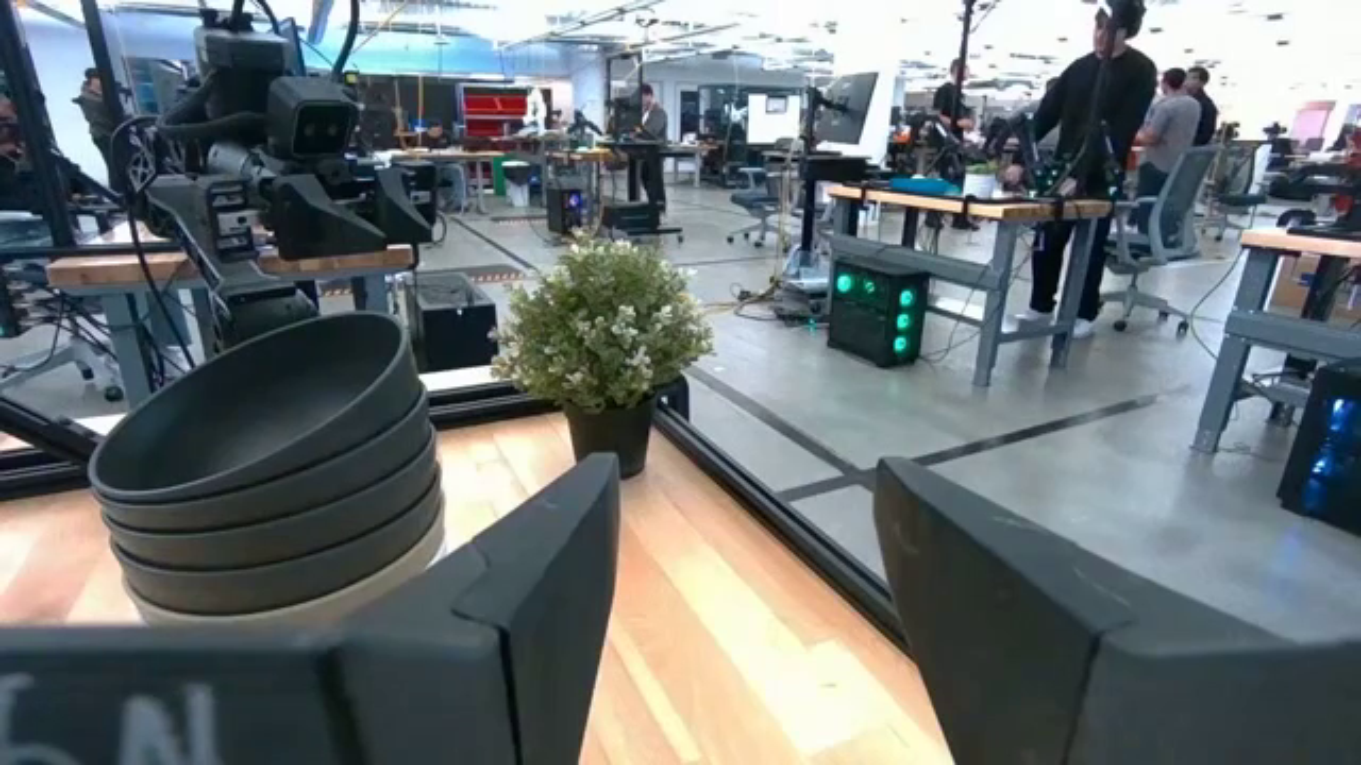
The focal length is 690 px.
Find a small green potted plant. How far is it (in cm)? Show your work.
Location: (602, 336)
Edge pixels: (561, 407), (653, 249)
Size in the image = √((653 − 561)² + (407 − 249)²) = 183 px
Real size ≈ 15.9 cm
Distance from the camera = focal length × real size ÷ size in the image = 690 × 15.9 ÷ 183 = 60.0 cm
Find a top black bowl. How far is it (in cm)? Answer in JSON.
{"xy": [305, 392], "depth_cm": 39.7}
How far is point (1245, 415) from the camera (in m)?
3.257
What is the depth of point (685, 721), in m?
0.379
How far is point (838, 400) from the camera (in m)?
3.357
